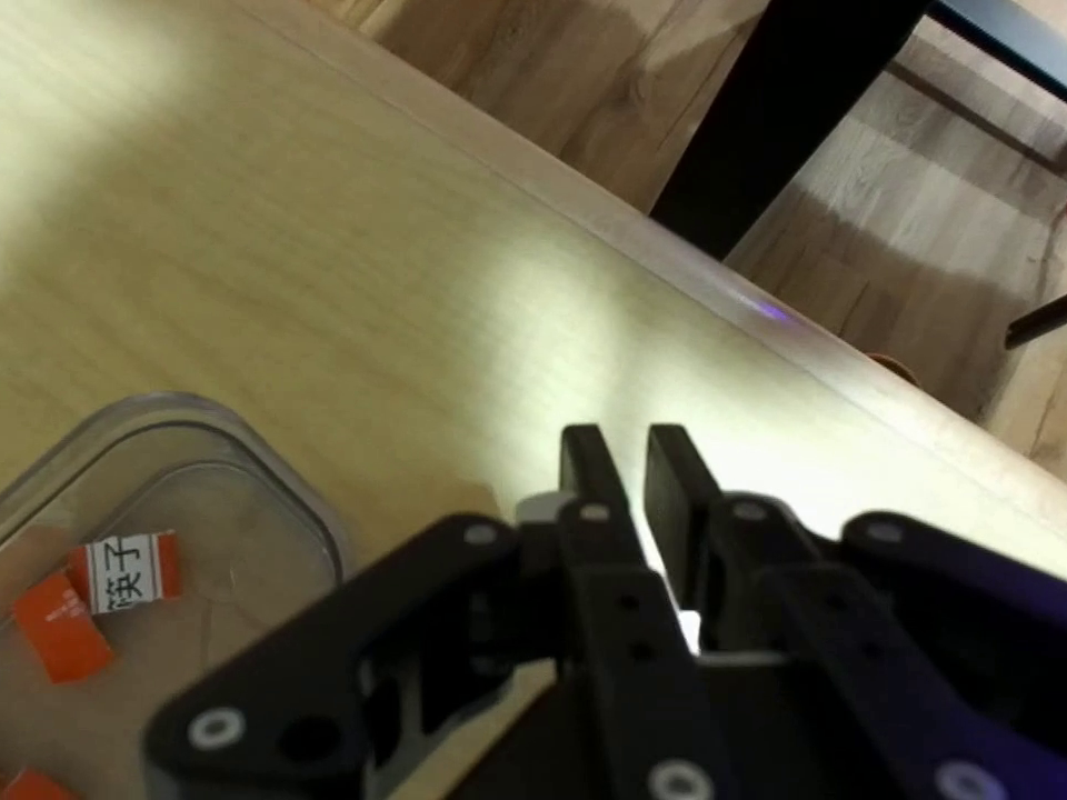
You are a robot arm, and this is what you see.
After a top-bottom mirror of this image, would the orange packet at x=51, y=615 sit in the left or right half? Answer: left
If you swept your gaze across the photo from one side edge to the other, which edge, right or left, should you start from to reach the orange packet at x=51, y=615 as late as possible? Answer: right
